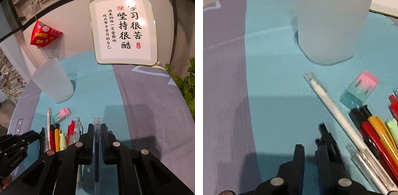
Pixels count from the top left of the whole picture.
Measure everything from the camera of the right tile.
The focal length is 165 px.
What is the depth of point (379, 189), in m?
0.12
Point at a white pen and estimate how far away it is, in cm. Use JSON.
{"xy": [336, 110], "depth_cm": 15.1}
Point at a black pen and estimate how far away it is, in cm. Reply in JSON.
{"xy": [328, 140], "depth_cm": 13.7}
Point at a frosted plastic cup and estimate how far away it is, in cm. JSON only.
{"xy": [333, 19], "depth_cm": 13.0}
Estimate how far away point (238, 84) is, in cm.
16.3
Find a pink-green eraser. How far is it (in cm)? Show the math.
Pixel: (360, 89)
Endpoints: (350, 84), (368, 97)
Apparent size = sqrt((368 - 350)^2 + (97 - 84)^2) = 22 px
Real size: about 2.2 cm
Depth = focal length * real size / apparent size = 165 * 2.2 / 22 = 16.5 cm
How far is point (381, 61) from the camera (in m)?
0.19
